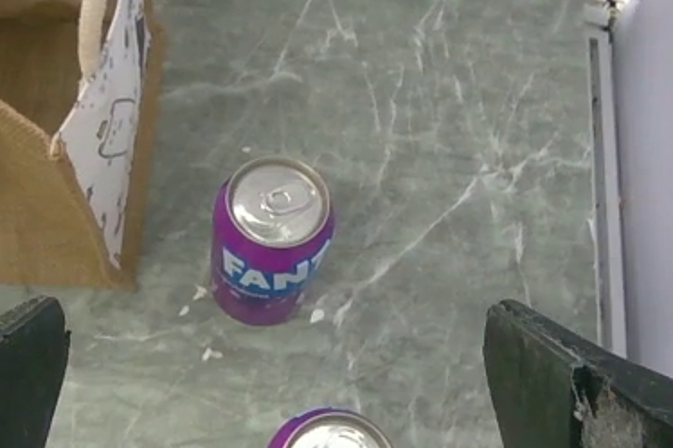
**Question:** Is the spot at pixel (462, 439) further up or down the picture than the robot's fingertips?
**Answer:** Down

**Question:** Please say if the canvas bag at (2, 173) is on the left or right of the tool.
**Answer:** Left

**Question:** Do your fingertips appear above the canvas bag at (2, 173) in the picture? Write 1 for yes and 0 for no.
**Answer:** 0

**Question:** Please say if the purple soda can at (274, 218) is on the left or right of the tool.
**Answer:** Left

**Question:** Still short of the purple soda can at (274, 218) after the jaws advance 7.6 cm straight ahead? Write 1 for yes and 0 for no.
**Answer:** 1

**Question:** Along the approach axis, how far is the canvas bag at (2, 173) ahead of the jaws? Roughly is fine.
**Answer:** About 18 cm

